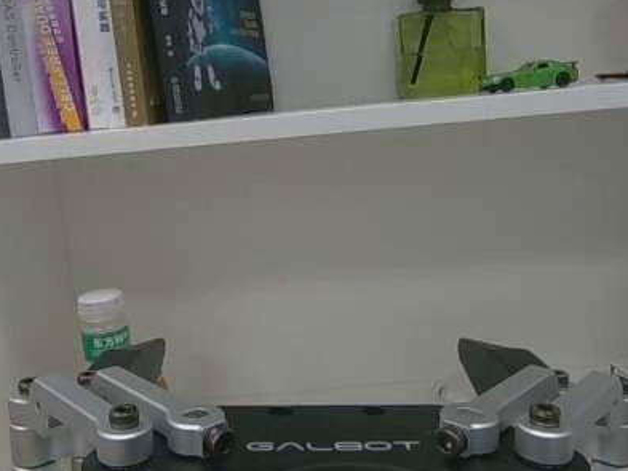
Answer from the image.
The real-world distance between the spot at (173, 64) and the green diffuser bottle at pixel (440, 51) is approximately 298 mm.
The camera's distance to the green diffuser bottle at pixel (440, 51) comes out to 665 mm.
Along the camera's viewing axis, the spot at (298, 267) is 744 mm out.
